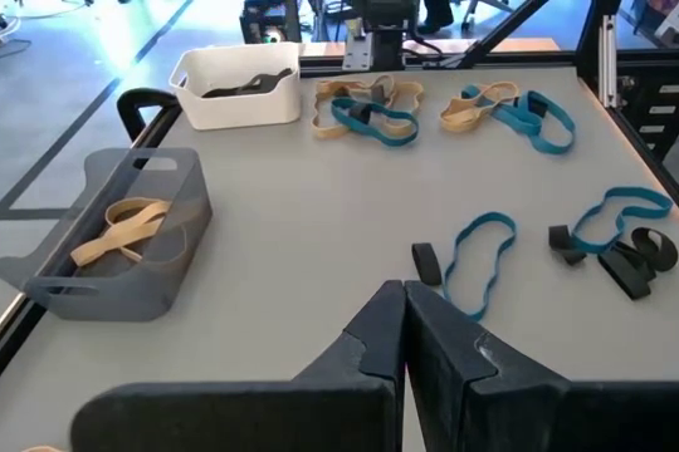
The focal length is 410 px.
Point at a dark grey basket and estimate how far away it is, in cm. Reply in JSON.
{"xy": [122, 290], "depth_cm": 36.6}
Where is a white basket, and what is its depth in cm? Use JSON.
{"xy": [214, 68], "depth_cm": 71.8}
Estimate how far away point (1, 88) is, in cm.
271.2
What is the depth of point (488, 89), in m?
0.686
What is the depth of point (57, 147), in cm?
218.7
